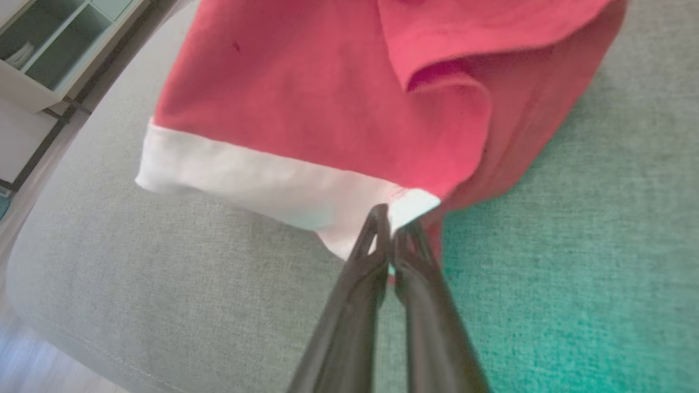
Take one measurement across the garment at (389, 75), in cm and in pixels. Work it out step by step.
Real size ≈ 12.1 cm
Endpoints: (197, 9), (553, 132)
Apparent size = √((553 - 197)² + (132 - 9)²) = 377 px
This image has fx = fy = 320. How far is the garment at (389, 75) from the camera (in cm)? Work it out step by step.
Depth = focal length × real size / apparent size = 320 × 12.1 / 377 = 10.3 cm
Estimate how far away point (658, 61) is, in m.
0.11
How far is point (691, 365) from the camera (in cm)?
7.9
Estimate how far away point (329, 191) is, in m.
0.11
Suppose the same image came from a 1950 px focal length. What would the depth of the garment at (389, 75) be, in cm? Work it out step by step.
Depth = focal length × real size / apparent size = 1950 × 12.1 / 377 = 62.6 cm
